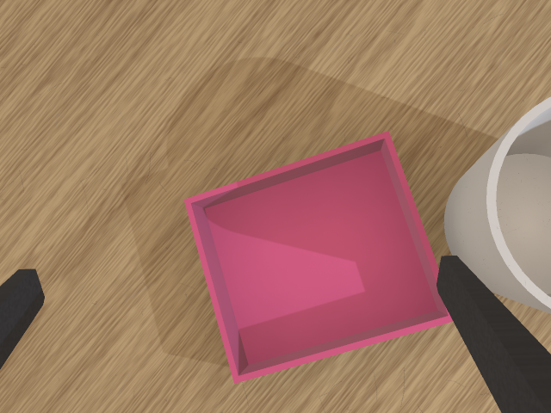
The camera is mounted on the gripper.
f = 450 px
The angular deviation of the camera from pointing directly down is 11°.
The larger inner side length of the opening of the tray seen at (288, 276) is 116 mm.
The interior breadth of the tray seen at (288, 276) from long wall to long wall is 100 mm.
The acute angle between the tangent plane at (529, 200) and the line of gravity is 90°.
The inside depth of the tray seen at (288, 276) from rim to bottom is 27 mm.
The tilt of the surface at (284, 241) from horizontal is 0°.
